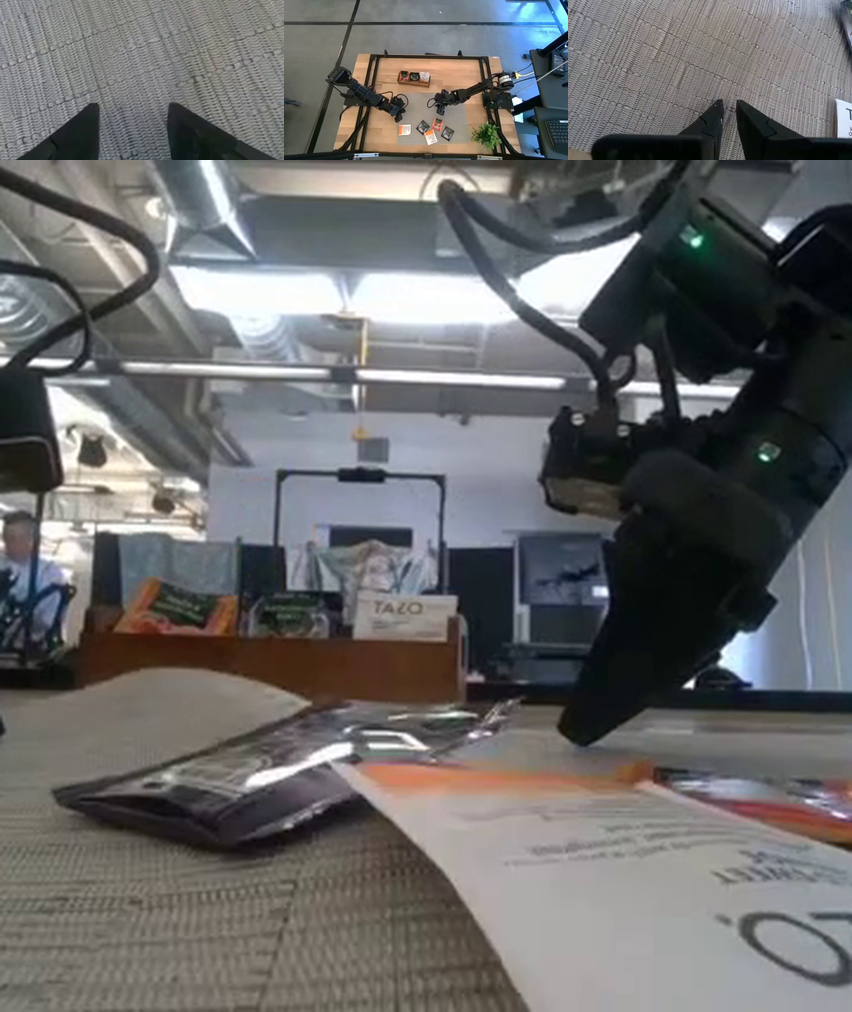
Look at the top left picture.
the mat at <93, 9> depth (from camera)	5 inches
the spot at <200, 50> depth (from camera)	4 inches
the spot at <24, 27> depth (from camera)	5 inches
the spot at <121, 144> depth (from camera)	4 inches
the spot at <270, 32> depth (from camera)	5 inches
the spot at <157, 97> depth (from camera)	4 inches
